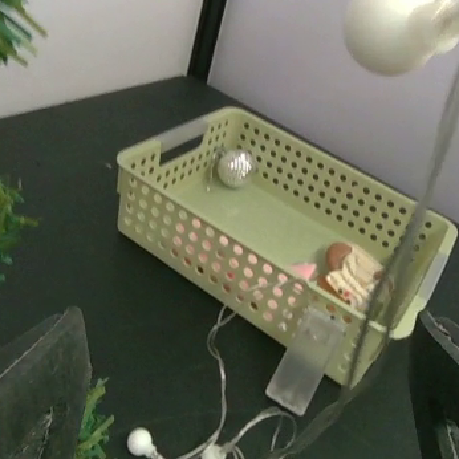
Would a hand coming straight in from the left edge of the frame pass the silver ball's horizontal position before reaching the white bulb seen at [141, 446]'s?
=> No.
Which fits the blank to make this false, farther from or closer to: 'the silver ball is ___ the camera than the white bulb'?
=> Closer to.
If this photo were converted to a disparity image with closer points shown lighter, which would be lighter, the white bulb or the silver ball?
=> The white bulb.
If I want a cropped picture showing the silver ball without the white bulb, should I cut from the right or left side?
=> Left.
